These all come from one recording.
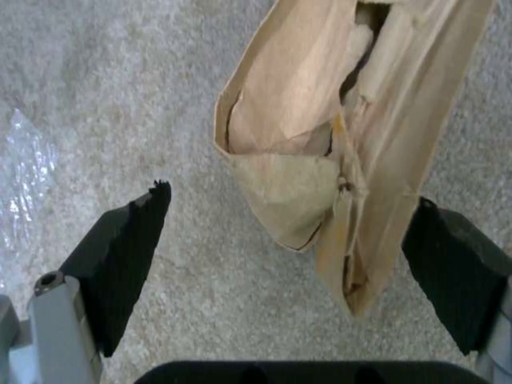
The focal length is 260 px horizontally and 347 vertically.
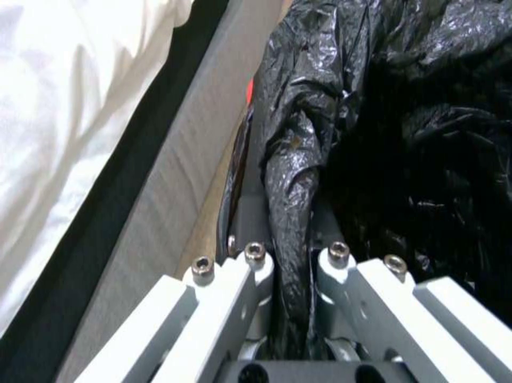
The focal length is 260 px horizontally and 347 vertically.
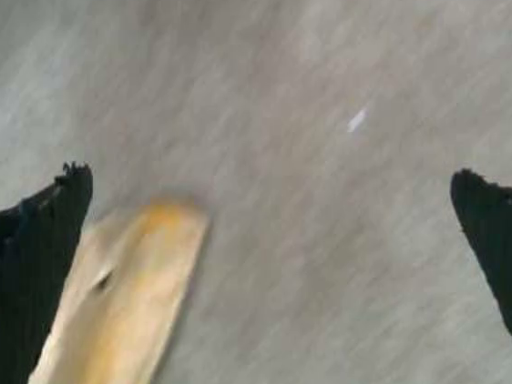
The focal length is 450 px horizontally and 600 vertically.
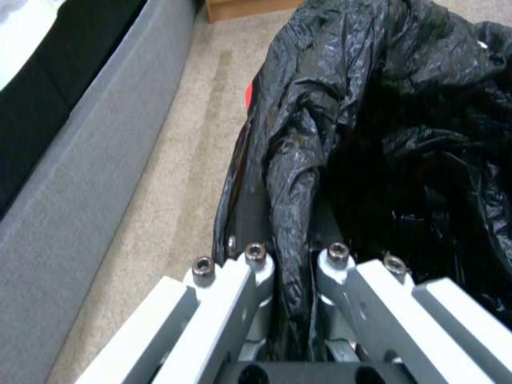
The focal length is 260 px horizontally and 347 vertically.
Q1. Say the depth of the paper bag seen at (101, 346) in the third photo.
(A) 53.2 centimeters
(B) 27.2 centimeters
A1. B

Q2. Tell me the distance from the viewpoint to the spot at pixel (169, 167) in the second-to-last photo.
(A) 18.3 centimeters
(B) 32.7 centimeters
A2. B

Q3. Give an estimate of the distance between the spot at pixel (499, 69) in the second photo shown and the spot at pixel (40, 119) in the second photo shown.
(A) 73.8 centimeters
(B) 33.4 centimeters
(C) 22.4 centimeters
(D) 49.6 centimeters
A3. B

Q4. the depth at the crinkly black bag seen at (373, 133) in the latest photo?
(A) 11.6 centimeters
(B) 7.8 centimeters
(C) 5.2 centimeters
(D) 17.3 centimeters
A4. D

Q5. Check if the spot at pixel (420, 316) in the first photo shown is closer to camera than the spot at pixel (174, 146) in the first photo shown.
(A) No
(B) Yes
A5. B

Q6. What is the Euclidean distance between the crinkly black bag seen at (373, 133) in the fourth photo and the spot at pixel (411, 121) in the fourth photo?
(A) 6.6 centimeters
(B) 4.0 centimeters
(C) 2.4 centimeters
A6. C

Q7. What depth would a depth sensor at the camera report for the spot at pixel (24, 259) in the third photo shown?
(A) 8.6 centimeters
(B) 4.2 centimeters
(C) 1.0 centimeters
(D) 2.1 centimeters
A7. A

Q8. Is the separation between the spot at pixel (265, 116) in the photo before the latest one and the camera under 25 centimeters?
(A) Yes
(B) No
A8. B

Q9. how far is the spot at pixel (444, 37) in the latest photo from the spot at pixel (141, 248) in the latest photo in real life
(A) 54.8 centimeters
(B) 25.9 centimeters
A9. A

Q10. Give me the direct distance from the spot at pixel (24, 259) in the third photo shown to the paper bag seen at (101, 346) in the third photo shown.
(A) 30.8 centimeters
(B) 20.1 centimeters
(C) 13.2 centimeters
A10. B

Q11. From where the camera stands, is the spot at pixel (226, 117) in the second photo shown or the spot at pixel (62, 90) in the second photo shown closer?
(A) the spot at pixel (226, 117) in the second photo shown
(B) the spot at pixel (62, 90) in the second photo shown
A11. B

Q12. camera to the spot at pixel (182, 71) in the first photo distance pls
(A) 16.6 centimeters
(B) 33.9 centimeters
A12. A

